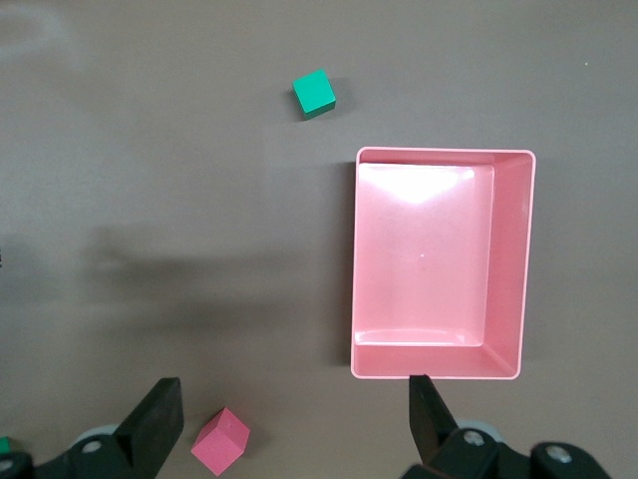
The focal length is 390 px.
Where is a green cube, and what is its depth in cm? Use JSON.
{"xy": [313, 89], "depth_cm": 55.5}
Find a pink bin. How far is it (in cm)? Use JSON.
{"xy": [444, 215], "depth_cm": 62.0}
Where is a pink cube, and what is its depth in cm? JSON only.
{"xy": [220, 444], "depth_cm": 59.9}
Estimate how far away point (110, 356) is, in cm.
64.8
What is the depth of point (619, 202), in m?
0.619
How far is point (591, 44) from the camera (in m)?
0.592
